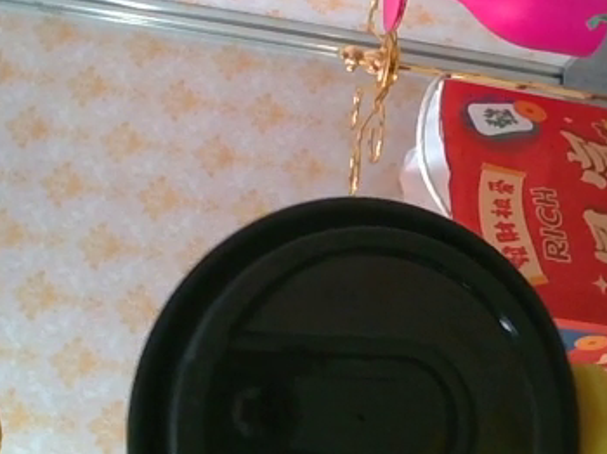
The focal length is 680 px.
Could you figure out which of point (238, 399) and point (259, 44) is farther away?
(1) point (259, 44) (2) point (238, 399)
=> (1)
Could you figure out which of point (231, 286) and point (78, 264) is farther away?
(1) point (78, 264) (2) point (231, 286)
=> (1)
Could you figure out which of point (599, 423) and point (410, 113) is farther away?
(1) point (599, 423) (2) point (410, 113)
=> (2)
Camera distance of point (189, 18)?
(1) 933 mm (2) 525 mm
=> (1)
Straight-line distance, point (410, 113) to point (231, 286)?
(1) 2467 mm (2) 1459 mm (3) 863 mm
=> (3)
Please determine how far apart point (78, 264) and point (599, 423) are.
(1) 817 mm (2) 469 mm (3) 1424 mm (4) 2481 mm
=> (1)
